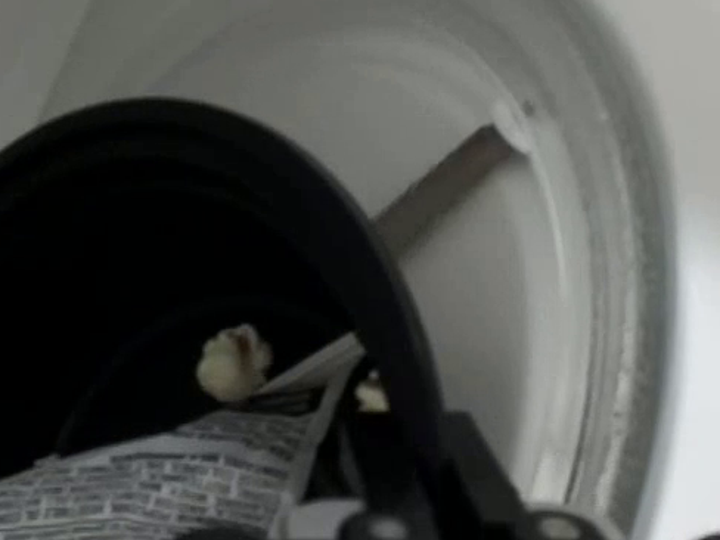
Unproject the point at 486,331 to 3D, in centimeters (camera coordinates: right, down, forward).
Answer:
(2.6, 1.3, 23.7)

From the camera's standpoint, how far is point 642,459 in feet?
0.67

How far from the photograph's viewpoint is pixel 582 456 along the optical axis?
210 millimetres

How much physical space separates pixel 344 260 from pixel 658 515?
0.07 meters

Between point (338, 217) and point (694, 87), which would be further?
point (694, 87)

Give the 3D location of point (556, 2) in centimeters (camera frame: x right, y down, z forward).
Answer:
(4.3, -5.9, 25.6)

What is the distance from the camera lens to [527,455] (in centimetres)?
21.7

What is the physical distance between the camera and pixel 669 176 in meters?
0.22

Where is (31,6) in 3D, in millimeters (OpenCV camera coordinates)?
(-125, -100, 410)

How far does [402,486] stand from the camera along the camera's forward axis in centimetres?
14.2

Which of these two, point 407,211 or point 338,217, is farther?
point 407,211

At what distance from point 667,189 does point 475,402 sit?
5.6 cm

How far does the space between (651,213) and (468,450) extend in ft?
0.28

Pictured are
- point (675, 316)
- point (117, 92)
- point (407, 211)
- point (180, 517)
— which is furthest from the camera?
point (117, 92)

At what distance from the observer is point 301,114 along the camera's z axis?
0.31 metres

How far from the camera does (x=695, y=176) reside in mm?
219

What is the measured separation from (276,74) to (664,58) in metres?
0.12

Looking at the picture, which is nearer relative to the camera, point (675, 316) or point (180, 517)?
point (180, 517)

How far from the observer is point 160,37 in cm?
37.2

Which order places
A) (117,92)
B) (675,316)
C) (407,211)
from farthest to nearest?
(117,92)
(407,211)
(675,316)

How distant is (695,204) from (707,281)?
0.051ft

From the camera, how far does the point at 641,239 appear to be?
220mm

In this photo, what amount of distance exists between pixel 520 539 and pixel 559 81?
14.0cm
